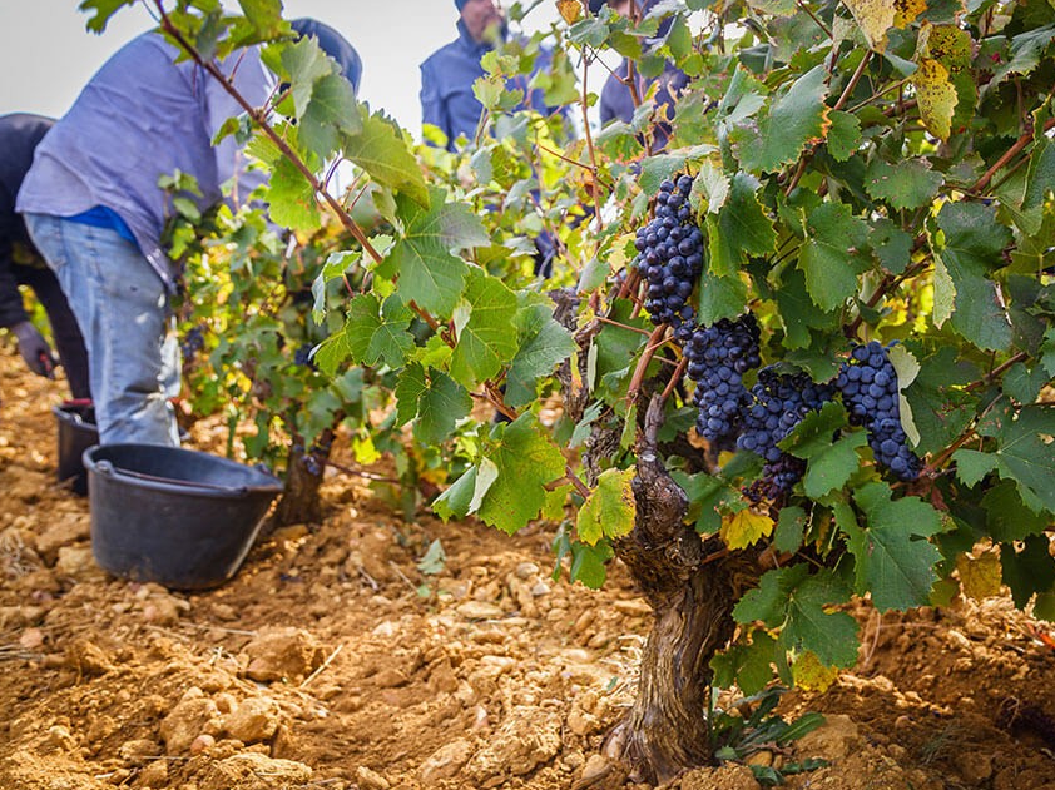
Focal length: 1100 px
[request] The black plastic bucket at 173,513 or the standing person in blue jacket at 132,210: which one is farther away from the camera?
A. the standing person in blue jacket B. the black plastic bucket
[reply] A
